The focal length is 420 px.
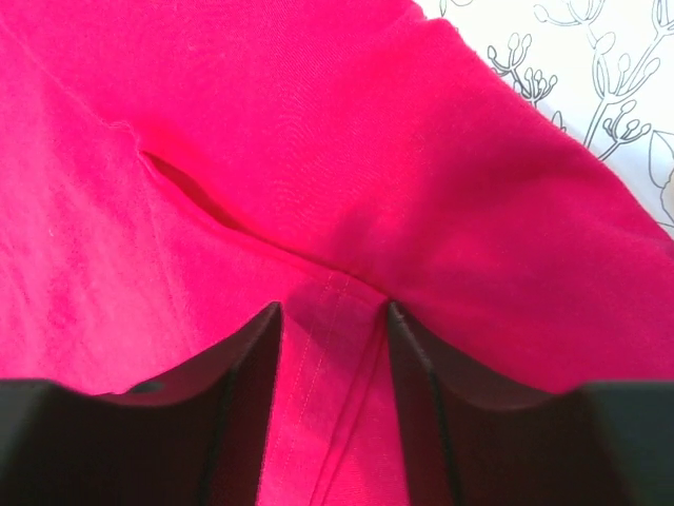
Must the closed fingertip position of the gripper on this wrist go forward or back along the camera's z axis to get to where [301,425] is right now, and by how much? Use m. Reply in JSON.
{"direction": "forward", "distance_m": 0.021}

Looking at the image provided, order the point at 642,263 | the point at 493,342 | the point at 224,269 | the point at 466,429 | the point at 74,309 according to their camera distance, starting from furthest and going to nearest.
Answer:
1. the point at 74,309
2. the point at 224,269
3. the point at 493,342
4. the point at 642,263
5. the point at 466,429

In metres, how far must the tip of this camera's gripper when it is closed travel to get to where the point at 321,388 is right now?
0.035

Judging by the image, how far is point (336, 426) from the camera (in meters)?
0.163

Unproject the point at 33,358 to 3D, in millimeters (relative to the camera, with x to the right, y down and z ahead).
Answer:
(-184, 61, 247)

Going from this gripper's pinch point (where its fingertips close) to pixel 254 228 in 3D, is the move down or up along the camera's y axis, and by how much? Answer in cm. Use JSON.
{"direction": "up", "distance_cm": 3.0}

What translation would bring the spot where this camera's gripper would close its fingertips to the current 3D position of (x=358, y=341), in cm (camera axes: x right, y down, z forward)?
(0.9, 1.1, 0.2)

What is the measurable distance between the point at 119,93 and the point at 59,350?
15.4cm

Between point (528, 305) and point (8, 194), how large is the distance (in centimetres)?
26.2

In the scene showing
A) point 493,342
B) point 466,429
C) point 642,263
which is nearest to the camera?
point 466,429

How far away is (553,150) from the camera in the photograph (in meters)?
0.112

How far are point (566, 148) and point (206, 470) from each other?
0.379 feet

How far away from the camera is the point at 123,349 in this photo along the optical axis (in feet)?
0.694

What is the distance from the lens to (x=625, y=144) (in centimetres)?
11.8

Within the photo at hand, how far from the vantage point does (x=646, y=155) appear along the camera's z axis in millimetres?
116

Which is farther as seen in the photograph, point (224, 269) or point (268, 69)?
point (224, 269)

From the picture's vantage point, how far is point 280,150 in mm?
144

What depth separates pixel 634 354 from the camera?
112mm

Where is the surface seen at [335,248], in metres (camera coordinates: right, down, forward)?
(-0.001, -0.003, 0.143)

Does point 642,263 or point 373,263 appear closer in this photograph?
point 642,263

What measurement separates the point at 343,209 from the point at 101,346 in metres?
0.165

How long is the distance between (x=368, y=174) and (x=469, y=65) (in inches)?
1.64

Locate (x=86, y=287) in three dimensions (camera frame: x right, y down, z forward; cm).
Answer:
(-13.0, 1.5, 21.3)

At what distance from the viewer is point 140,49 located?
16.2 centimetres

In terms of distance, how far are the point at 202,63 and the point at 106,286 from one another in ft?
0.398

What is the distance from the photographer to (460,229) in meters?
0.127

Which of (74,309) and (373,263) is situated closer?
(373,263)
